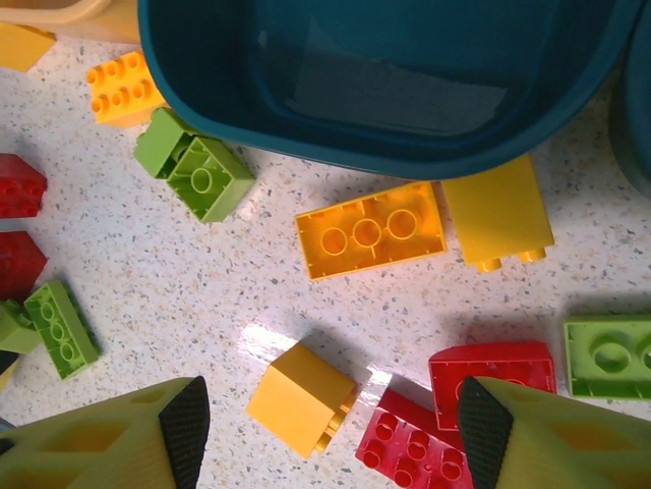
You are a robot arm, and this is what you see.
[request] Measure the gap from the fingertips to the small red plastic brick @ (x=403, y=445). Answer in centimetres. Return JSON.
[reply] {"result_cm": 11.1}
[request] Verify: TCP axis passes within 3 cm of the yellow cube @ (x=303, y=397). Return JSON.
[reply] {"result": false}
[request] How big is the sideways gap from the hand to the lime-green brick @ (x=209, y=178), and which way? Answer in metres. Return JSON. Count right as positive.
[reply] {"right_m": -0.064}
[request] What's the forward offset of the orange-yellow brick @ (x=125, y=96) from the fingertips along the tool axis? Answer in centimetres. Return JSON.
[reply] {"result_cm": 16.3}
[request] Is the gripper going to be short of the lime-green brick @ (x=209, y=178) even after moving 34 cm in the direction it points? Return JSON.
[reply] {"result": false}
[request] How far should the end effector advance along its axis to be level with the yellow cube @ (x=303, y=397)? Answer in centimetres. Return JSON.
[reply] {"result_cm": 6.7}
